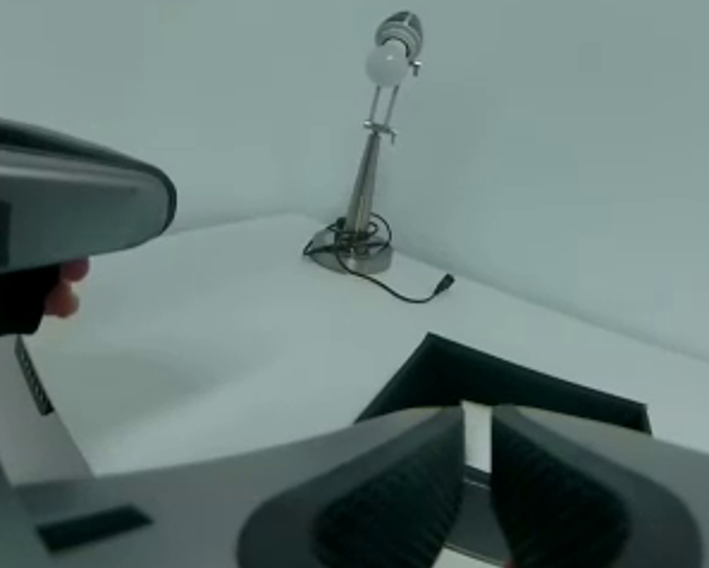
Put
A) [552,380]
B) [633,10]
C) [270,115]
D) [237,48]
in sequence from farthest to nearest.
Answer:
[270,115] → [237,48] → [633,10] → [552,380]

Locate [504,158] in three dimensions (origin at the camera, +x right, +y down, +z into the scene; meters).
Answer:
(0.262, -0.225, 0.578)

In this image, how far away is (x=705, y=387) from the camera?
0.372 meters

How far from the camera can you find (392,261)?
0.705 meters

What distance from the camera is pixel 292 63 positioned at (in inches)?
28.24

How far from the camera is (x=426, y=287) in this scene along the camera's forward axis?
0.616 metres

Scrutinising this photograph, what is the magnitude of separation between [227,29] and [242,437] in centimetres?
66.8

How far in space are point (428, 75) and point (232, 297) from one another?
1.761 feet

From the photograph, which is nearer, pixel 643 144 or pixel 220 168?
pixel 643 144

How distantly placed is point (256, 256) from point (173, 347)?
0.265m

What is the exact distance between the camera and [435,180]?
0.680 metres

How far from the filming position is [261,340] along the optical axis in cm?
44.8

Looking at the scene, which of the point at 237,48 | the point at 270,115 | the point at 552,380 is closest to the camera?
the point at 552,380

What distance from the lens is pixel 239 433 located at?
1.076ft

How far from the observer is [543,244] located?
574mm

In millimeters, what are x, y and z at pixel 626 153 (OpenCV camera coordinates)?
(428, -205, 439)

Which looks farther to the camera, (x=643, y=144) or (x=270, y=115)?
(x=270, y=115)

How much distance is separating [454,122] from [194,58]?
496mm

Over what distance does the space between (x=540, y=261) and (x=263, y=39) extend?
700mm

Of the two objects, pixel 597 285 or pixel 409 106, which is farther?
pixel 409 106

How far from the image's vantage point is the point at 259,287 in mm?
553

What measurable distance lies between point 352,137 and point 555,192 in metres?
0.469

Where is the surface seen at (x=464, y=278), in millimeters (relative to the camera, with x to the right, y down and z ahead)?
(215, -9, 694)
